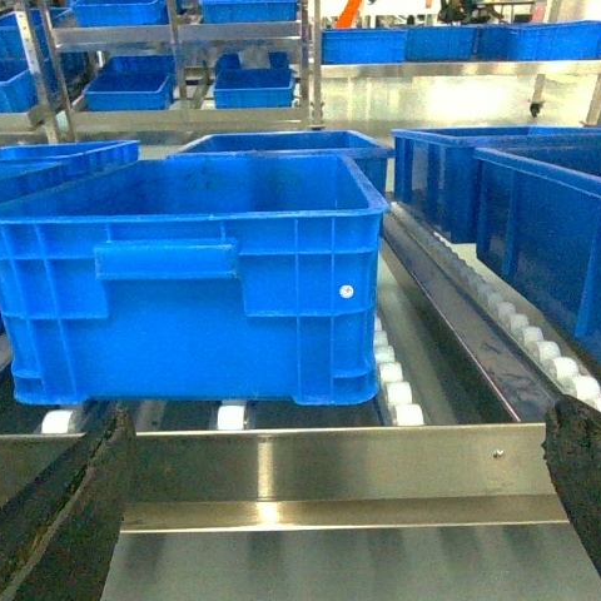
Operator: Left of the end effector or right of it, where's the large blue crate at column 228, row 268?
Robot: Should be left.
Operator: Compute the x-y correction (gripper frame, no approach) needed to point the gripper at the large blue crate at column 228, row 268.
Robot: It's 52mm to the left and 81mm down in the gripper's frame.
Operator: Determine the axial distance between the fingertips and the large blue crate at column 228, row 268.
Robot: 243mm more.
